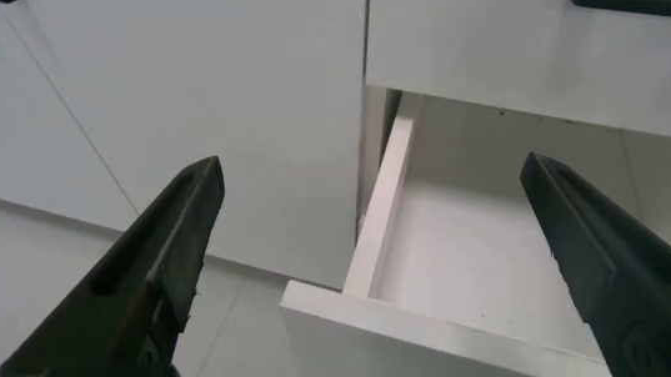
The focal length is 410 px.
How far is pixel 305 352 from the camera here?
0.286 metres

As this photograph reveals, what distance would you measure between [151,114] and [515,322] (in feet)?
1.491

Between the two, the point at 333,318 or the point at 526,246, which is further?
the point at 526,246

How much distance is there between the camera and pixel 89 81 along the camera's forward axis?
461 mm

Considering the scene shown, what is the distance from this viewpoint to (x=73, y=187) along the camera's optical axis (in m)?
0.678

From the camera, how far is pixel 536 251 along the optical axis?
1.484 feet

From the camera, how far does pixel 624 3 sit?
0.242 metres

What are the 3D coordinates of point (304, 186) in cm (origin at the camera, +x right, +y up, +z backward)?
(-3.9, 0.3, -50.1)

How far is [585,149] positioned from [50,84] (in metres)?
0.677

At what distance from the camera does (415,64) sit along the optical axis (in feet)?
1.094

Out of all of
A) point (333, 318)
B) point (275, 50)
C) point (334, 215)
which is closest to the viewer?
point (333, 318)

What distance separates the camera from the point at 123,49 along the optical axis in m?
0.407

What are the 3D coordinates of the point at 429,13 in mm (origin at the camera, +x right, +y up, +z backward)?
(68, 129, -297)

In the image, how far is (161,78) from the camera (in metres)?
0.424

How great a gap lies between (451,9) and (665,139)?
0.340 meters

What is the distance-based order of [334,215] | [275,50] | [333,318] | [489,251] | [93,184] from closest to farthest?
[333,318] → [275,50] → [489,251] → [334,215] → [93,184]

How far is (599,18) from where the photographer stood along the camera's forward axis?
26.7 centimetres

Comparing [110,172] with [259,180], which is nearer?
[259,180]

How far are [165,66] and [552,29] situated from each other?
34.6cm

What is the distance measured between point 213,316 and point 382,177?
0.575 meters

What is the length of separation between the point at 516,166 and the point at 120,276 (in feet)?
1.726

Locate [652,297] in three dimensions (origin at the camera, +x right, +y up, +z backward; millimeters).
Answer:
(59, -20, -75)

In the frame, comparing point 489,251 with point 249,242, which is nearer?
point 489,251
